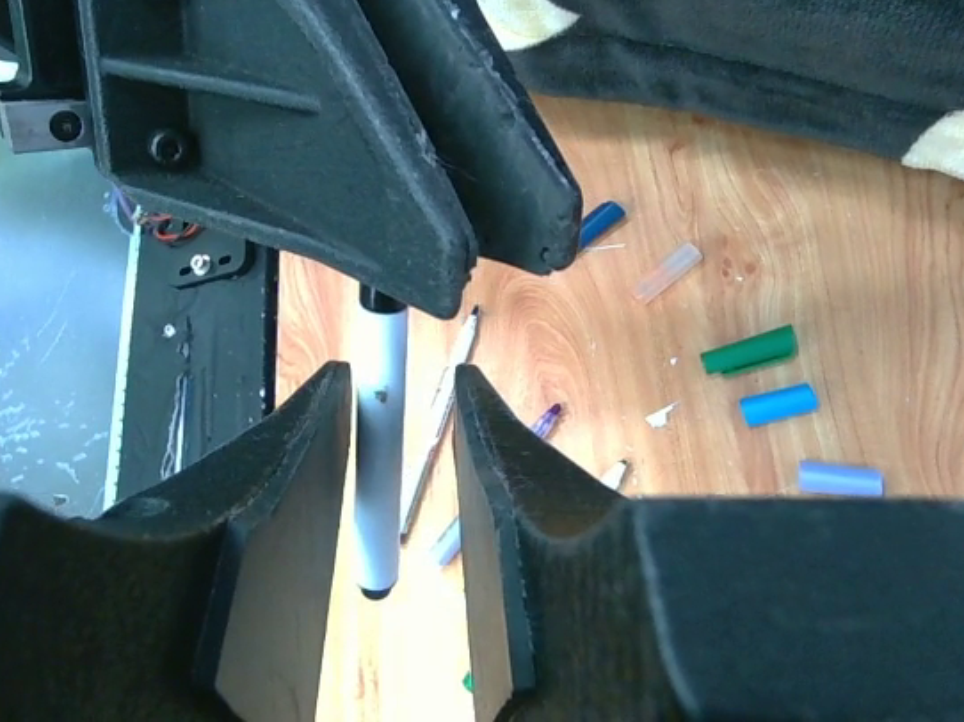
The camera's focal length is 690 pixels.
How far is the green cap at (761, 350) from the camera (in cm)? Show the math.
Real size ≈ 4.1 cm
Endpoints: (705, 369), (796, 339)
Size in pixels = sqrt((796 - 705)^2 + (369 - 339)^2) = 96 px
Depth = focal length * real size / size in pixels = 690 * 4.1 / 96 = 29.5 cm
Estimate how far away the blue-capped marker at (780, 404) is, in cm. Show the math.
Real size ≈ 3.1 cm
Endpoints: (742, 414), (814, 396)
Size in pixels = sqrt((814 - 742)^2 + (414 - 396)^2) = 74 px
Depth = focal length * real size / size in pixels = 690 * 3.1 / 74 = 28.9 cm
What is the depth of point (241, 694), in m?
0.072
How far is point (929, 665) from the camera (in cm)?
2.9
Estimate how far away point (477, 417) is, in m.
0.111
